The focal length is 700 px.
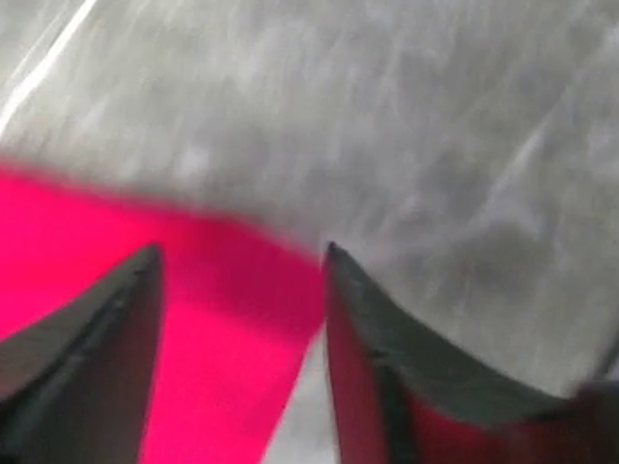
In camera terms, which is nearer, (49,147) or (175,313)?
(49,147)

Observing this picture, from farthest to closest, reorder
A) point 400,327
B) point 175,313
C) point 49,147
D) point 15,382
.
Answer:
point 175,313
point 49,147
point 400,327
point 15,382

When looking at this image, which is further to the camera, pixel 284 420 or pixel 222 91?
pixel 284 420

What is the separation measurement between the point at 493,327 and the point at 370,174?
0.224 ft

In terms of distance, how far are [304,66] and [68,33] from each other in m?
0.055

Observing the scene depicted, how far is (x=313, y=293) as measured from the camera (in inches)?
7.64

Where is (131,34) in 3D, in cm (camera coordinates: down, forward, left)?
(-4.4, 15.1, 4.0)

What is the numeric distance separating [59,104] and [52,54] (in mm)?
11

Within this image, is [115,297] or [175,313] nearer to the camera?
[115,297]

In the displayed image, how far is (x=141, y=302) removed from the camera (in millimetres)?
126

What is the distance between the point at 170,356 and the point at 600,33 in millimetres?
143

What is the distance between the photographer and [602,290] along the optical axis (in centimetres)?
22.3

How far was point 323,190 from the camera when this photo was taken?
0.181 meters

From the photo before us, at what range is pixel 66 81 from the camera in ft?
0.495

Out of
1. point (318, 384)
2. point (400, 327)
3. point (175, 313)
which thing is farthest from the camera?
point (318, 384)

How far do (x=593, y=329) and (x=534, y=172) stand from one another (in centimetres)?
6.3

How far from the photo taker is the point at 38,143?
0.155 m

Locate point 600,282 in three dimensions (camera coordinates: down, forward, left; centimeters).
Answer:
(1.5, 22.2, -8.9)

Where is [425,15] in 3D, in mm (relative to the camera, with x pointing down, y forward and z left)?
(-53, 168, -28)

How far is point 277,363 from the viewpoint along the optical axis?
0.661ft

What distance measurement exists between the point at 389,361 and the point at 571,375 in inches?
6.62

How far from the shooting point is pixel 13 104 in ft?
0.491

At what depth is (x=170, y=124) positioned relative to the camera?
162mm
